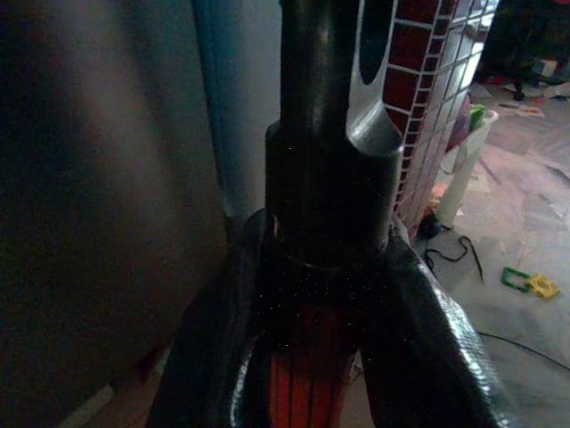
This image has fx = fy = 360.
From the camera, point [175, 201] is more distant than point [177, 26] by 13.3 cm.
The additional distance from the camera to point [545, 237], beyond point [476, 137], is 20.9 cm.
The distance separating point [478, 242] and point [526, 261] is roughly 13.8 cm.
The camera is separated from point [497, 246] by 112.1 cm.
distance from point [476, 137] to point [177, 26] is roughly 77.9 cm
